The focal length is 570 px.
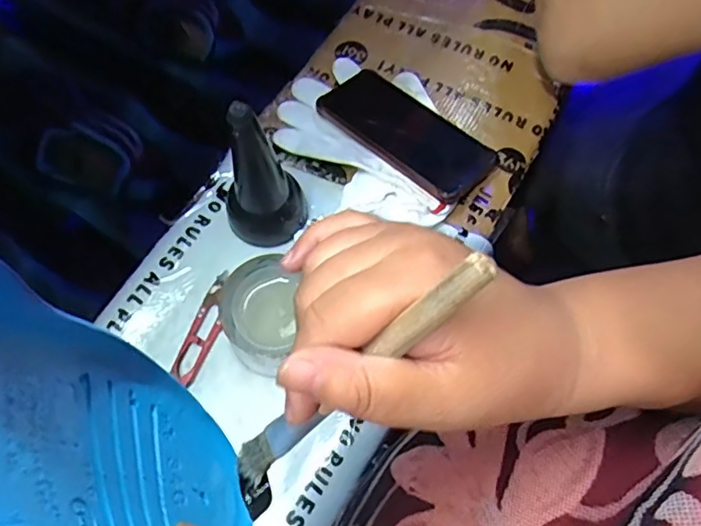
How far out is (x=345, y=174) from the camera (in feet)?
1.790

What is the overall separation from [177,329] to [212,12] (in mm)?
389

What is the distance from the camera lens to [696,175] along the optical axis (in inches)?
26.06

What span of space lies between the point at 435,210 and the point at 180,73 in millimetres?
358

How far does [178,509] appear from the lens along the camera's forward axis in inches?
8.63

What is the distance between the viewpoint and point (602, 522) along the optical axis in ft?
0.768

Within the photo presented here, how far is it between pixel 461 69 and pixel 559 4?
0.128 metres

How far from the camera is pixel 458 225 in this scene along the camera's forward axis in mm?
525

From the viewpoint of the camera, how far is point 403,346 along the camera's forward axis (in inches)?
7.66

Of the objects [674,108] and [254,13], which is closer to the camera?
[674,108]

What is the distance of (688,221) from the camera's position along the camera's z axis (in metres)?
0.690

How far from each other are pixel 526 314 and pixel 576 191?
0.559 meters

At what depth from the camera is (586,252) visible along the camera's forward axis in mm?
756

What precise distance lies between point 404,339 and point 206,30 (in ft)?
1.829

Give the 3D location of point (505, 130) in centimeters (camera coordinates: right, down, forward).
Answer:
(15.7, -13.5, 58.3)

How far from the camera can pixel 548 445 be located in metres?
0.270

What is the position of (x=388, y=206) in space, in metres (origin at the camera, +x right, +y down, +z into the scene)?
(0.033, -0.050, 0.502)

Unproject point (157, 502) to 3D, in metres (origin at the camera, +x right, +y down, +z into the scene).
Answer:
(-0.070, 0.087, 0.208)

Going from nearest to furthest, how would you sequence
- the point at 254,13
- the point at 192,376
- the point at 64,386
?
the point at 64,386 → the point at 192,376 → the point at 254,13

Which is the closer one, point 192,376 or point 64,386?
point 64,386

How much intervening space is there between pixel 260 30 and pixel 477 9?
0.263 m

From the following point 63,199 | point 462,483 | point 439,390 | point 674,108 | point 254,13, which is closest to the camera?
point 439,390

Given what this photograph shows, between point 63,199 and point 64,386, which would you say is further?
point 63,199
